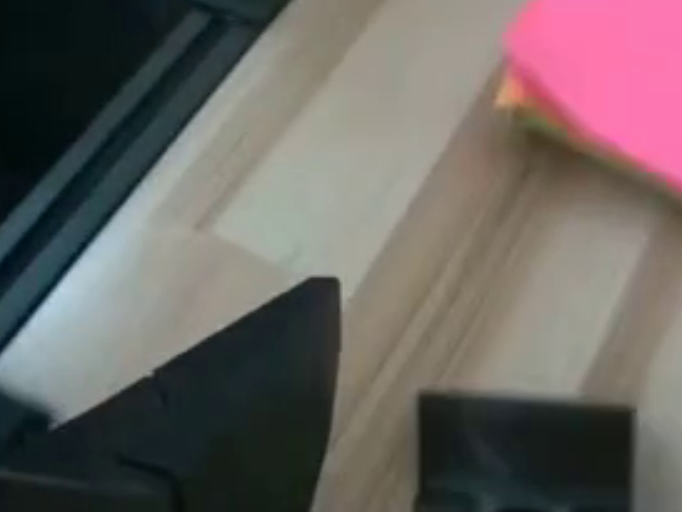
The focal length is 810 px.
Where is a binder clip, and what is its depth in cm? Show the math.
Position in the image: (528, 460)
Edge pixels: (415, 500), (630, 506)
Apparent span = sqrt((630 - 415)^2 + (506 - 500)^2) = 215 px
Physical span ≈ 3.2 cm
Distance from the camera = focal length * physical span / apparent span = 810 * 3.2 / 215 = 12.1 cm
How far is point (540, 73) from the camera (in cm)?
14.5
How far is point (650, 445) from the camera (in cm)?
12.7
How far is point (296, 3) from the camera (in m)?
0.192
